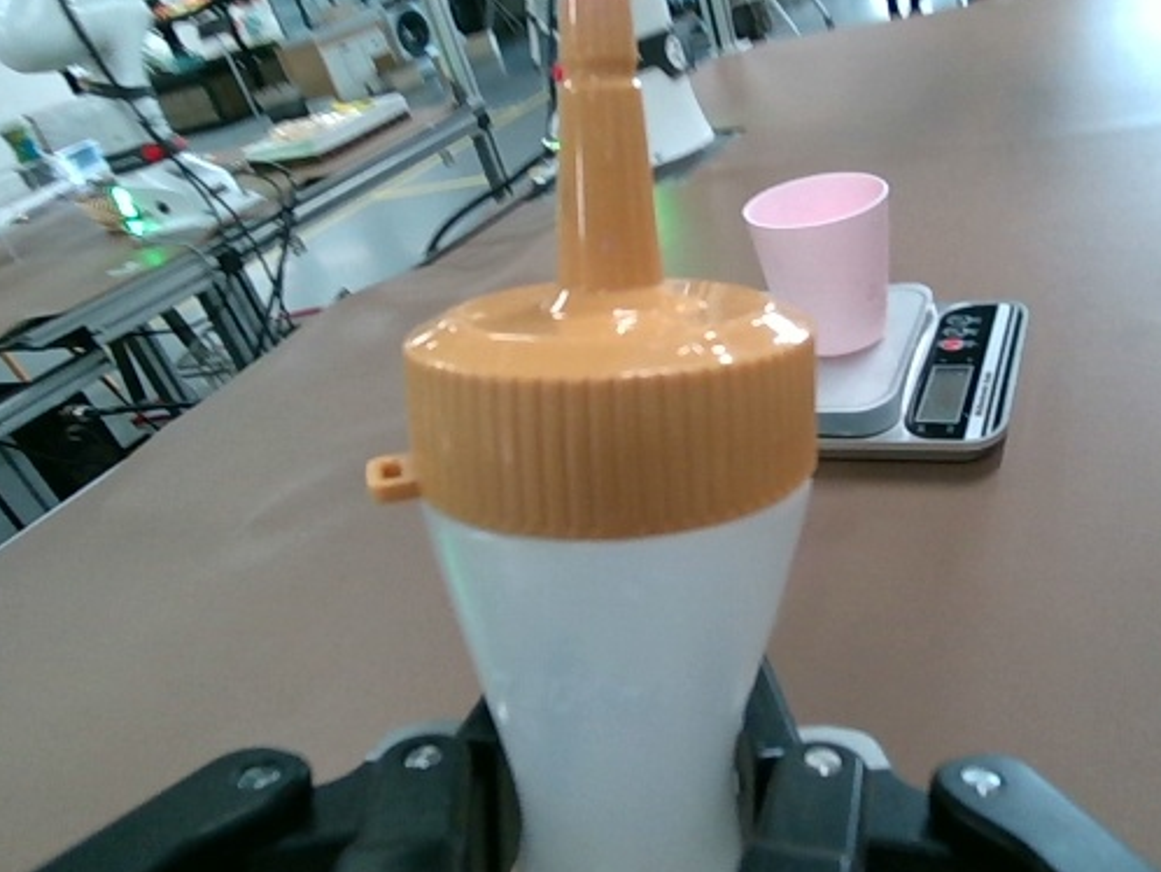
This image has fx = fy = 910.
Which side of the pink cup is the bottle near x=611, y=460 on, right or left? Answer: left
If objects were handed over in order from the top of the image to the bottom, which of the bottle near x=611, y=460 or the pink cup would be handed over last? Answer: the bottle
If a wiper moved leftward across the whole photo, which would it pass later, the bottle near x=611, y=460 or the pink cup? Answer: the bottle
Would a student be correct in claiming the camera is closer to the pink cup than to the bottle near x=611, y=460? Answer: no
